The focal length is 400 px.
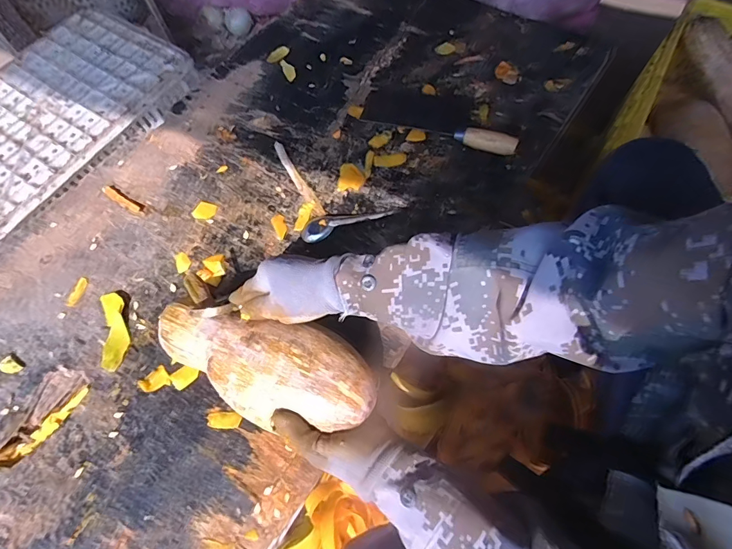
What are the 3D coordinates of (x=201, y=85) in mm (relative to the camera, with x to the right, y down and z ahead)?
(-311, -357, 754)

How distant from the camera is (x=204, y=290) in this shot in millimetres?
495

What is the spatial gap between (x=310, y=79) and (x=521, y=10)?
83.5 centimetres

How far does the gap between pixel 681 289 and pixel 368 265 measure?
0.239 metres

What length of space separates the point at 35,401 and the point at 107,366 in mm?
105

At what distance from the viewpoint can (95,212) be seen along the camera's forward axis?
2.136ft

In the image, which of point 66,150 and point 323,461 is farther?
point 66,150

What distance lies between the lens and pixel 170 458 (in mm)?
493

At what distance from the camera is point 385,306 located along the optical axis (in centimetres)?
38.5

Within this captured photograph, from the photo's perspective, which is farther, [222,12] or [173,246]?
[222,12]

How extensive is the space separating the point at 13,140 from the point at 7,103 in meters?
0.106

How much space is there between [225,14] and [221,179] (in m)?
0.860

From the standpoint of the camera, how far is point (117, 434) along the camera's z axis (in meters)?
0.510

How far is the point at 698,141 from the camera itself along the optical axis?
883 mm

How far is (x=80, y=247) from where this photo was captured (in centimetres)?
62.4

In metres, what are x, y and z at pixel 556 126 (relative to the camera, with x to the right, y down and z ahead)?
(0.330, -0.256, 0.689)

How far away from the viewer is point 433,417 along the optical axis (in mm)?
584

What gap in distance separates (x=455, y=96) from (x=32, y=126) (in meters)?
0.799

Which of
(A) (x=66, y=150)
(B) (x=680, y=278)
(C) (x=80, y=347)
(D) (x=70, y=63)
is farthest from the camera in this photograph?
(D) (x=70, y=63)

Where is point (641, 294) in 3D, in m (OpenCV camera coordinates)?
(0.189, 0.013, 0.274)

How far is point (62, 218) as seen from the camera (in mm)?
652

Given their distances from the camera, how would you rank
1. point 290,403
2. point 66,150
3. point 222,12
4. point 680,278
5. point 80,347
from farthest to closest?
1. point 222,12
2. point 66,150
3. point 80,347
4. point 290,403
5. point 680,278

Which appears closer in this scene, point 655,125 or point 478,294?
point 478,294
